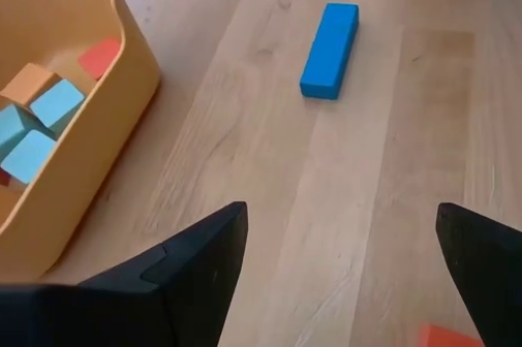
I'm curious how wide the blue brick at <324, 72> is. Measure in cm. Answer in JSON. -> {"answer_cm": 2.6}
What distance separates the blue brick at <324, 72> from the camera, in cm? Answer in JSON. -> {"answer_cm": 22.0}
